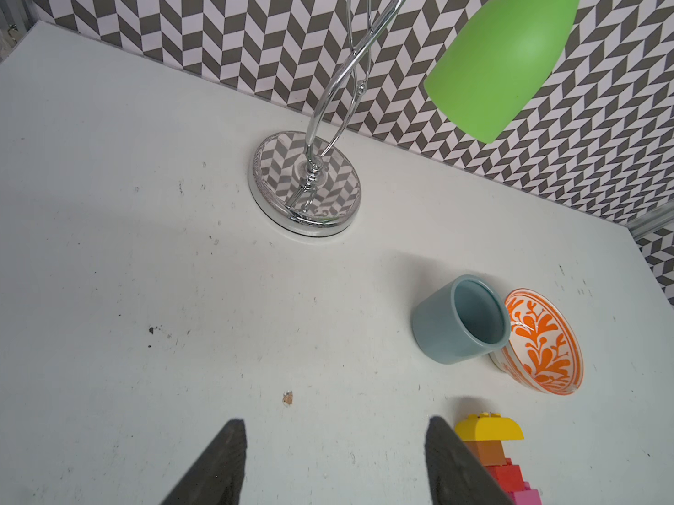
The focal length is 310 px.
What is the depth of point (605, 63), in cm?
43.7
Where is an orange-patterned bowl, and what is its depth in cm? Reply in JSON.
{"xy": [539, 357], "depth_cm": 38.7}
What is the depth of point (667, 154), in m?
0.57
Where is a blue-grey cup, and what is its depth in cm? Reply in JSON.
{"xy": [444, 325], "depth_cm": 31.3}
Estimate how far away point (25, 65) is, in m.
0.34
